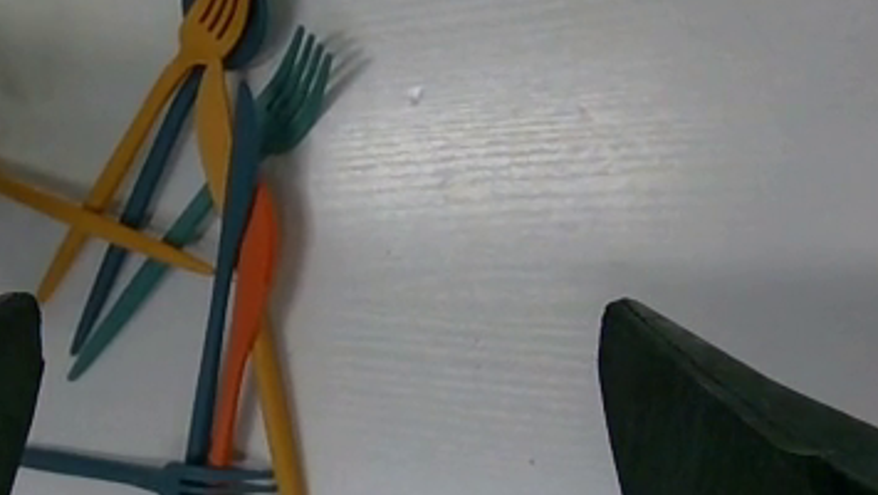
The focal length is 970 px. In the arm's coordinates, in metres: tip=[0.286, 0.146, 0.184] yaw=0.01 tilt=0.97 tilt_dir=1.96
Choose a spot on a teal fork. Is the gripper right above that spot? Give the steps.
Teal fork: at (295, 92)
Where the gripper would land: (602, 261)
Offset right in the image ≈ -0.105 m
Offset up in the image ≈ 0.056 m
Image right, in the arm's axes = (cos(yaw), sin(yaw)) = (cos(0.01), sin(0.01)) = (1.000, 0.010)
Image up, in the arm's axes = (-sin(yaw), cos(yaw)) = (-0.010, 1.000)
Move = offset right × image right + offset up × image up = -0.105 × (1.000, 0.010) + 0.056 × (-0.010, 1.000) = (-0.106, 0.055) m
Goal = tip + move = (0.286, 0.146) + (-0.106, 0.055) = (0.180, 0.201) m
Length of the move = √((-0.106)² + 0.055²) = 0.119 m
Lined up (within 0.02 m)? 0.119 ≥ 0.02, so no
